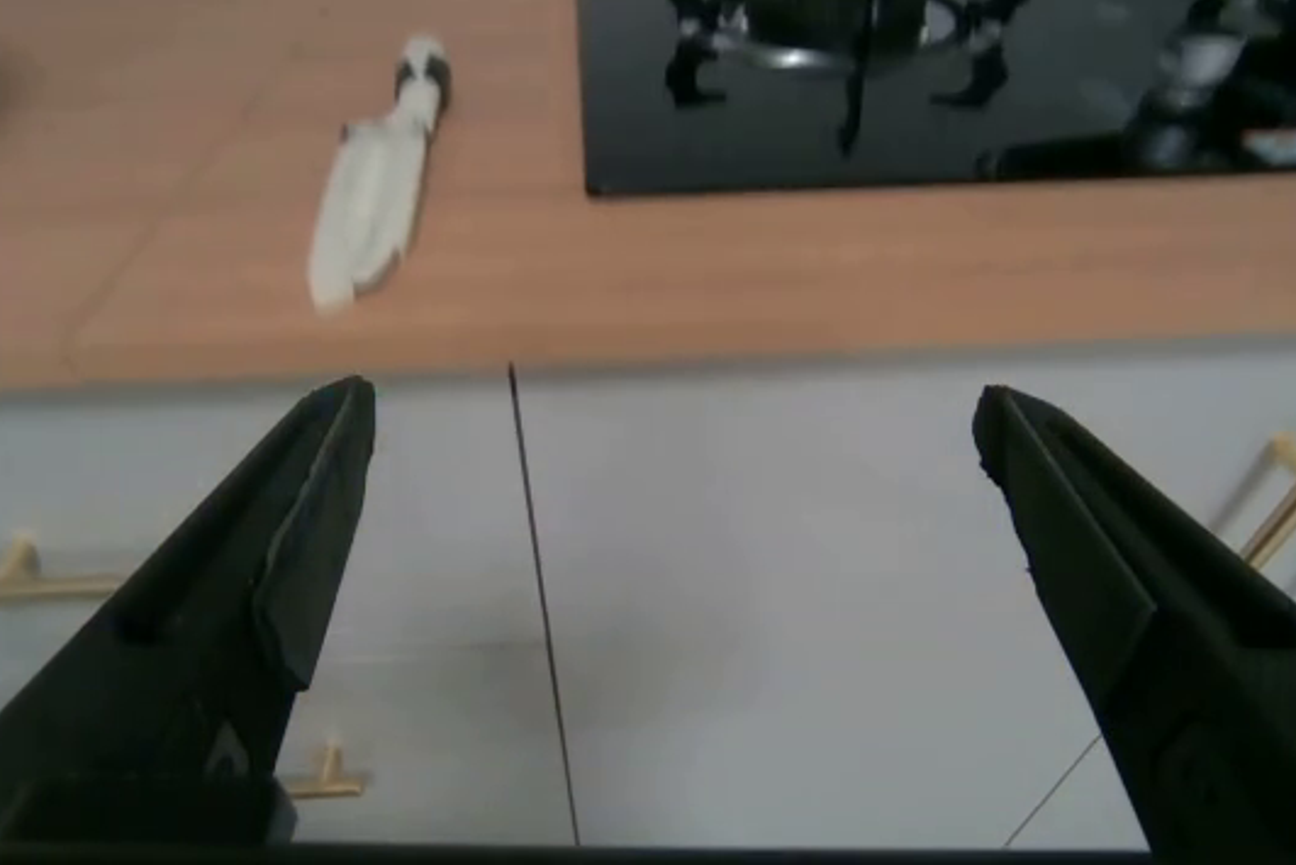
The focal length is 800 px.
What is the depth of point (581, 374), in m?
0.302
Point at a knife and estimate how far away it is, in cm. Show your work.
Position in the image: (376, 188)
Edge pixels: (332, 163), (422, 186)
Apparent span = sqrt((422 - 332)^2 + (186 - 163)^2) = 93 px
Physical span ≈ 3.7 cm
Distance = focal length * physical span / apparent span = 800 * 3.7 / 93 = 31.8 cm
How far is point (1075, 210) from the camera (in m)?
0.319
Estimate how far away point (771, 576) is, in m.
0.416
